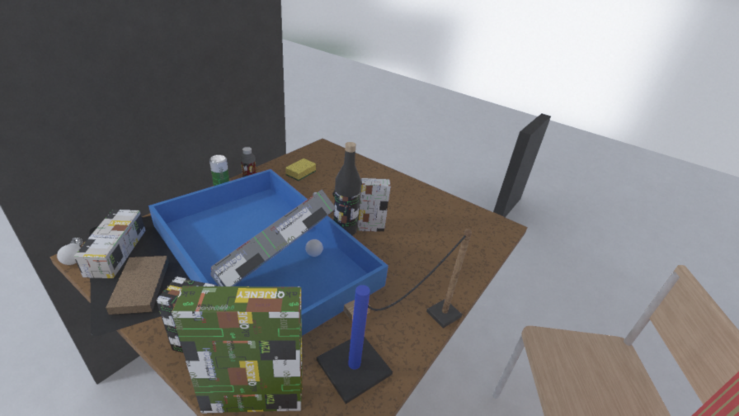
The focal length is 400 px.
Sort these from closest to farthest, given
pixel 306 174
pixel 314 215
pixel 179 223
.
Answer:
pixel 314 215, pixel 179 223, pixel 306 174

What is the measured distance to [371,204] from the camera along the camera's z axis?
47.94 inches

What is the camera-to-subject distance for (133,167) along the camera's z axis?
1412 mm

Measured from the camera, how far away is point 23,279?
6.836 ft

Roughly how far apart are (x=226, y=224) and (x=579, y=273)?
2.217m

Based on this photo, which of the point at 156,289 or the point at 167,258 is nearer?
the point at 156,289

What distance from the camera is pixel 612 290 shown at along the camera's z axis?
2.415 m

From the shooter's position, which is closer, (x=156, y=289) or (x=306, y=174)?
(x=156, y=289)

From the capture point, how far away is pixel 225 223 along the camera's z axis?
1.241 m

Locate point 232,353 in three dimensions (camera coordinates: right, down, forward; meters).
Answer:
(-0.231, 0.245, 0.670)

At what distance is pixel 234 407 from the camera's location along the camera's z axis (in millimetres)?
765

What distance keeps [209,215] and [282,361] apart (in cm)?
71.9

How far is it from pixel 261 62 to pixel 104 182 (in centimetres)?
75.8

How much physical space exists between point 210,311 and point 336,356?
0.361 metres

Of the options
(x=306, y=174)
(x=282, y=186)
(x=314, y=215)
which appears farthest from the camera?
(x=306, y=174)

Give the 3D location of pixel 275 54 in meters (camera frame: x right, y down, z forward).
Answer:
(-0.404, -0.661, 1.719)

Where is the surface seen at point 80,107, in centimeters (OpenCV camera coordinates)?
(-87.4, -30.3, 120.4)

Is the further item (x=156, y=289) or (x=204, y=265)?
(x=204, y=265)

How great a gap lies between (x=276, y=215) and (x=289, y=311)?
0.710 metres

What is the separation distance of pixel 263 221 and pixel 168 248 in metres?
0.279

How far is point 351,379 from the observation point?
839 millimetres

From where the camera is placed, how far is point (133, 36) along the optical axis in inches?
48.86

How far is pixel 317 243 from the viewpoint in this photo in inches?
44.47
